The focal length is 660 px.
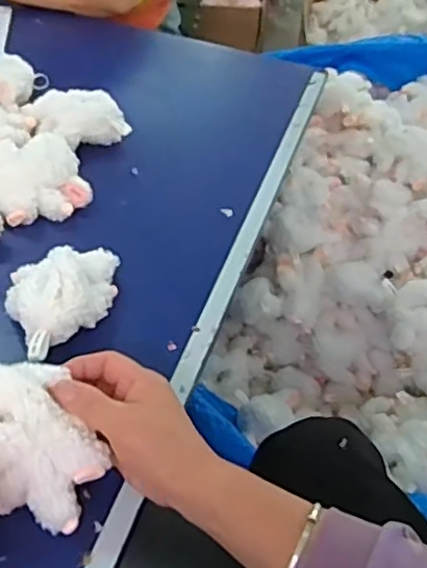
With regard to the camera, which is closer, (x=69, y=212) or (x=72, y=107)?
(x=69, y=212)

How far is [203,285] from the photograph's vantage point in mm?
650

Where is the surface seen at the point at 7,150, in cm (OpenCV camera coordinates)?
(-21.8, -14.1, 71.2)

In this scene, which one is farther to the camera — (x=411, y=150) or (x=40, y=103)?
(x=411, y=150)

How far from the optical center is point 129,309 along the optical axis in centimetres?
62.0

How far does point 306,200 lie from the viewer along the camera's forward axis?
102.4cm

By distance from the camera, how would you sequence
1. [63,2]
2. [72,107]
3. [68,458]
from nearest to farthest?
[68,458] → [72,107] → [63,2]

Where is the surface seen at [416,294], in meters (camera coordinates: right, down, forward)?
(0.265, 0.015, 0.868)

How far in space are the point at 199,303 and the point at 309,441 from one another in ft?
0.55

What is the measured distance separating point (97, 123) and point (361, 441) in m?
0.46

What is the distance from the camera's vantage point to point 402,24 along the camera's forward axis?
168.4 cm

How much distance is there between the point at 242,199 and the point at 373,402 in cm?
34.3

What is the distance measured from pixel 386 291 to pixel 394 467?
242 mm

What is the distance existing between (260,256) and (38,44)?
1.475 feet

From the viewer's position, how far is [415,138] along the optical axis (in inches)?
41.63

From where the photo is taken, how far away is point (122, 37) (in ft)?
3.37

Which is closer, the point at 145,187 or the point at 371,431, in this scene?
the point at 145,187

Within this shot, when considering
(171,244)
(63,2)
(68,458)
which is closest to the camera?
(68,458)

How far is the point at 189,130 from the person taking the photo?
2.772 feet

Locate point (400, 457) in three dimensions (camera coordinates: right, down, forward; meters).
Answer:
(0.218, 0.203, 0.765)

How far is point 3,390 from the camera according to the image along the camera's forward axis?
46.0cm

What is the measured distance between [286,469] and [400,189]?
0.56 metres

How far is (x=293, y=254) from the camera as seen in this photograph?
0.98 meters
